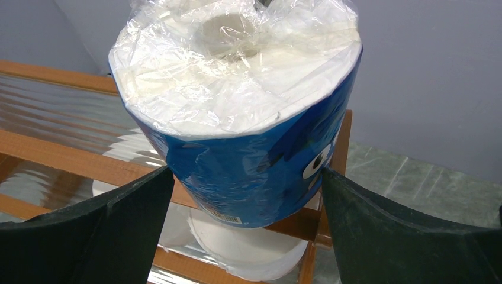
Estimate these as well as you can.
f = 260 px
> Compute the depth of the blue-wrapped paper towel roll in camera coordinates. In centimeters, please.
9.3 cm.
> how far left-right is the blue-wrapped paper towel roll relative to the hand
In centimeters, please.
Left 0.2 cm.
